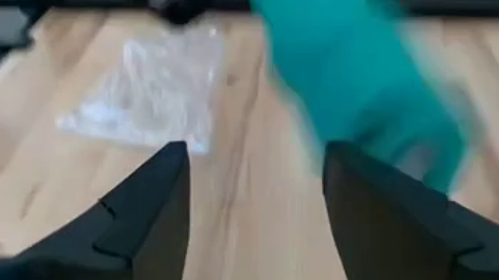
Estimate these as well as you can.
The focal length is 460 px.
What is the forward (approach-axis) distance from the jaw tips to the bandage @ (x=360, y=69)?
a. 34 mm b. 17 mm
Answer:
b.
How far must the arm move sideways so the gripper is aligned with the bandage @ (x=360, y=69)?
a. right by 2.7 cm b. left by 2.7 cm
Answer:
a.
